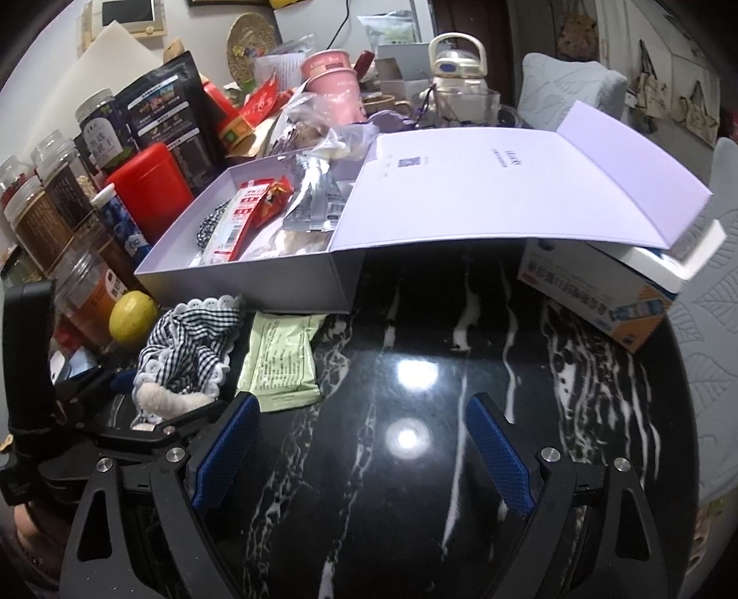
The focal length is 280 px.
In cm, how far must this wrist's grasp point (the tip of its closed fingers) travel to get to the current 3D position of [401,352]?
6.0

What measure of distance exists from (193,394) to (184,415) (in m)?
0.025

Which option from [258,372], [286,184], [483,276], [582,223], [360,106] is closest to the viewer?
[582,223]

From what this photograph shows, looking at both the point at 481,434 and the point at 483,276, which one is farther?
the point at 483,276

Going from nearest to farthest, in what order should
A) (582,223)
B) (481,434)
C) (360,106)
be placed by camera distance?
1. (481,434)
2. (582,223)
3. (360,106)

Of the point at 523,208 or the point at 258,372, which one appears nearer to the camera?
the point at 523,208

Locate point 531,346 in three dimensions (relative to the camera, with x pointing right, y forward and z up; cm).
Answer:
(11.2, 16.5, -2.2)

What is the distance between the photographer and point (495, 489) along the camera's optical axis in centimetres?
11.8

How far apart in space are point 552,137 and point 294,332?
0.328m

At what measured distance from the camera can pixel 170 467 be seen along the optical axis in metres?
0.061

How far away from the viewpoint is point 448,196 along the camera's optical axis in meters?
0.166

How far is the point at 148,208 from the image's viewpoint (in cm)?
25.1

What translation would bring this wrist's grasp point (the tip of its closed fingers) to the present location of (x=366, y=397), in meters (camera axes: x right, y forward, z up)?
(0.001, 0.038, -0.014)

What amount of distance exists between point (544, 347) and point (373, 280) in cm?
14.0

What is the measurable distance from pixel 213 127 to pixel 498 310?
0.434 m

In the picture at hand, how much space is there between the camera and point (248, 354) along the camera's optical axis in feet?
0.626

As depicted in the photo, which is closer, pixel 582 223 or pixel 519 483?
pixel 519 483

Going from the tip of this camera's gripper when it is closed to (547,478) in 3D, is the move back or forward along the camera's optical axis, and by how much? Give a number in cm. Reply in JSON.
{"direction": "back", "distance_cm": 7.2}

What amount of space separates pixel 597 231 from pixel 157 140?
50.0 cm

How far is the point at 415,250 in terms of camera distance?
24.0 centimetres

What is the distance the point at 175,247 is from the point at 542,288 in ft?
1.209

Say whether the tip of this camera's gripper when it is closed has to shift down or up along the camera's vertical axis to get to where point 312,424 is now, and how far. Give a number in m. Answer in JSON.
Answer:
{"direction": "down", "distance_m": 0.031}

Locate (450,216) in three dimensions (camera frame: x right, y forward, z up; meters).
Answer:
(0.050, 0.152, 0.056)

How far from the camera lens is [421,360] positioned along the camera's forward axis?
0.577 ft

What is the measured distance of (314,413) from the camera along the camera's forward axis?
166mm

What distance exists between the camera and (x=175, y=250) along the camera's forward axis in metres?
0.271

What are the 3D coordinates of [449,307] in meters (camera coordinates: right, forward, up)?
(0.062, 0.197, 0.005)
